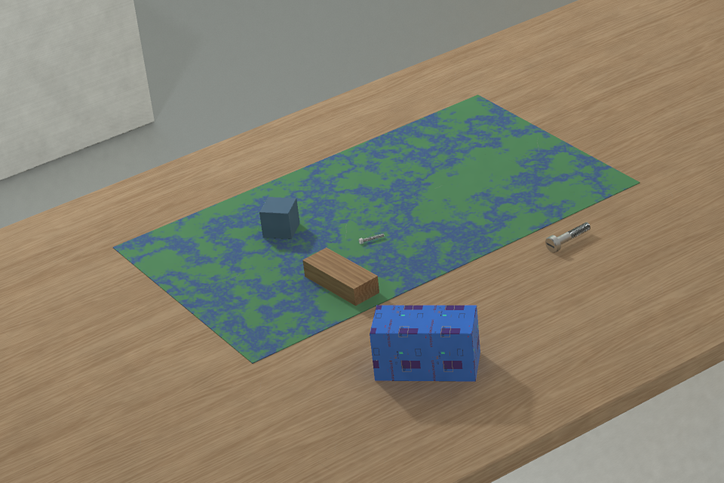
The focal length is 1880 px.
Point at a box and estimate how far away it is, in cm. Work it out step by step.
Location: (425, 343)
Endpoints: (370, 342), (479, 343)
Size in pixels = √((479 − 370)² + (343 − 342)²) = 109 px
Actual size ≈ 13.2 cm
Depth = focal length × actual size / size in pixels = 1880 × 13.2 / 109 = 227.7 cm
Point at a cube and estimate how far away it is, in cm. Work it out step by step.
Location: (279, 217)
Endpoints: (279, 198), (279, 238)
Size in pixels = 238 − 198 = 40 px
Actual size ≈ 5.6 cm
Depth = focal length × actual size / size in pixels = 1880 × 5.6 / 40 = 263.2 cm
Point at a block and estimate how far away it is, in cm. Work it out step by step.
Location: (341, 276)
Endpoints: (332, 291), (349, 260)
Size in pixels = √((349 − 332)² + (291 − 260)²) = 35 px
Actual size ≈ 4.9 cm
Depth = focal length × actual size / size in pixels = 1880 × 4.9 / 35 = 263.2 cm
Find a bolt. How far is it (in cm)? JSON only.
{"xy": [557, 241], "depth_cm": 252.8}
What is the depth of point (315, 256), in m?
2.54
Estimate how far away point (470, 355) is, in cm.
228.8
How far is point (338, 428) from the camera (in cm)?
225.6
